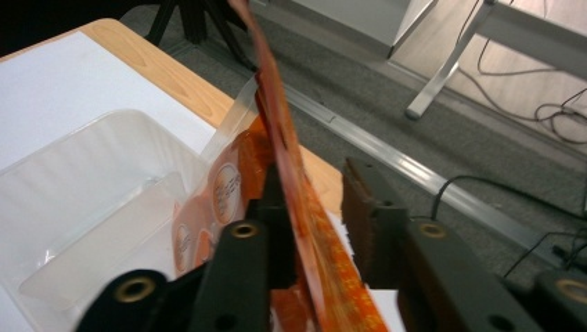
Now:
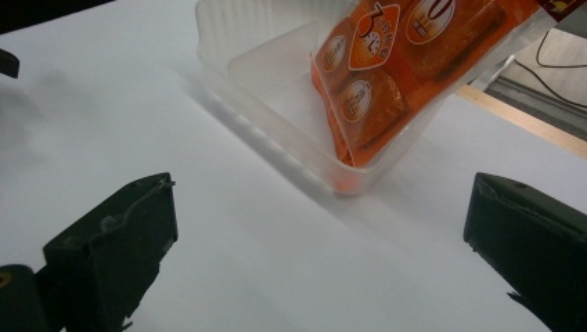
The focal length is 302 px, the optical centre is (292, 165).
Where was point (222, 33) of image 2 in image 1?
[38, 203]
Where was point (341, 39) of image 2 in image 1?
[188, 234]
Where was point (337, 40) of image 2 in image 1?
[184, 231]
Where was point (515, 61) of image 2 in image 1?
[459, 69]
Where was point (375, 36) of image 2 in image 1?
hidden
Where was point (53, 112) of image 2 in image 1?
out of view
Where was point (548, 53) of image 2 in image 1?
[489, 59]
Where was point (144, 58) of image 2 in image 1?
out of view
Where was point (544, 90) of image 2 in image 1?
[484, 100]
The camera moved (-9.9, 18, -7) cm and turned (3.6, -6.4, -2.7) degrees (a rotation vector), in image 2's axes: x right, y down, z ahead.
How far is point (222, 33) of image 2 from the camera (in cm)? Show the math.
Match in image 1: (38, 203)
Lens distortion: small
Without the rotation = (38, 203) rotated by (-3.6, 6.4, 2.7) degrees = (87, 208)
Disparity in y = 208 - 33 = 175 px
Pixels from centre = 208 - 165 = 43 px
Depth = (focal length · move down - pixels from centre · move ahead) / disparity = (302 · 18 - 43 · (-7)) / 175 = (5436 - (-301)) / 175 = 5737 / 175 = 32.8 cm
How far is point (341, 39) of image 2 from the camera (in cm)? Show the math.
Match in image 1: (188, 234)
Lens distortion: small
Without the rotation = (188, 234) rotated by (-3.6, 6.4, 2.7) degrees = (220, 248)
Disparity in y = 248 - 39 = 209 px
Pixels from centre = 248 - 165 = 83 px
Depth = (focal length · move down - pixels from centre · move ahead) / disparity = (302 · 18 - 83 · (-7)) / 209 = (5436 - (-581)) / 209 = 6017 / 209 = 28.8 cm
